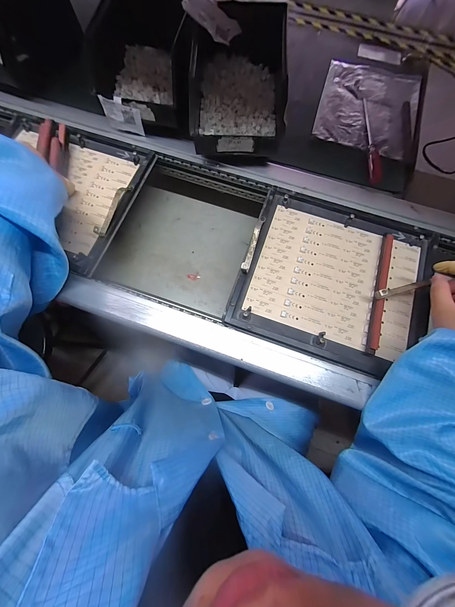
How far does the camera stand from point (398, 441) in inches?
10.60

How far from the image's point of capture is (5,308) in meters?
0.214

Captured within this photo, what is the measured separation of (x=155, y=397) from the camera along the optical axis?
392 mm

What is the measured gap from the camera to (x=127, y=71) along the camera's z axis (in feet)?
1.382

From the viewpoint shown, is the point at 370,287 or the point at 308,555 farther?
the point at 370,287

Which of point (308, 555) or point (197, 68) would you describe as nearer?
point (308, 555)

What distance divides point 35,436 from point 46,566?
0.099 meters

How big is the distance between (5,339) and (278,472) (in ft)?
1.119

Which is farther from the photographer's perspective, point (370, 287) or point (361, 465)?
point (370, 287)

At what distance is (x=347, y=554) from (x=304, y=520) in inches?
1.88

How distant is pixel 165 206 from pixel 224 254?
189 mm

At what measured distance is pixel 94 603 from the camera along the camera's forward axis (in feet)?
0.379

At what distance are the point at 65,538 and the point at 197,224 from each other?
0.499m

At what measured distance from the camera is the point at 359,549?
20.7 cm

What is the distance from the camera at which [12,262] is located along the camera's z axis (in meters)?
0.242

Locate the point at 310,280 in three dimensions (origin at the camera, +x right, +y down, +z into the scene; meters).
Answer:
(0.139, -0.039, 0.366)

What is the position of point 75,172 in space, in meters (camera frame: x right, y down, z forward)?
(-0.289, -0.249, 0.413)

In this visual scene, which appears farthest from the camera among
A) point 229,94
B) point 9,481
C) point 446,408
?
point 229,94

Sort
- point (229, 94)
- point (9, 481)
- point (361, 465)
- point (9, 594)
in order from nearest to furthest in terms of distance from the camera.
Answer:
point (9, 594) < point (9, 481) < point (361, 465) < point (229, 94)

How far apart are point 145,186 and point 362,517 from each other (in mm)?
686

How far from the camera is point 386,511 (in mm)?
234

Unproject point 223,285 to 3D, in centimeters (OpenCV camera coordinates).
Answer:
(-0.9, -3.7, 46.6)

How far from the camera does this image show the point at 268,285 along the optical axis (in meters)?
0.364
